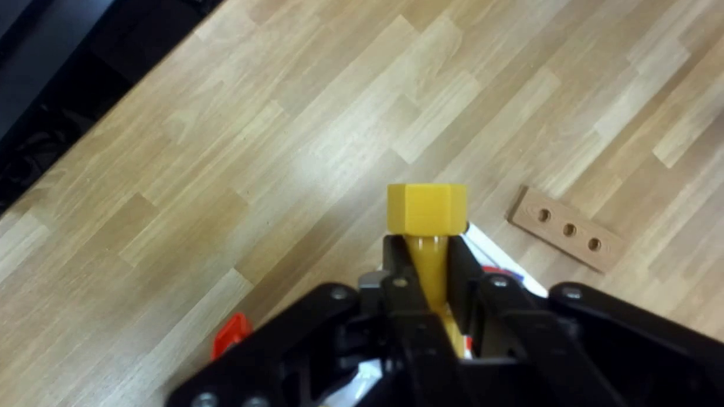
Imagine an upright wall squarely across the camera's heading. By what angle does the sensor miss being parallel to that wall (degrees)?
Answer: 80
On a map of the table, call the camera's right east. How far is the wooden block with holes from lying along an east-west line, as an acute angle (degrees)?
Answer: 28
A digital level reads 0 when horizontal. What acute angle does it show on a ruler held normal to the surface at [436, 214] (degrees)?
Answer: 69
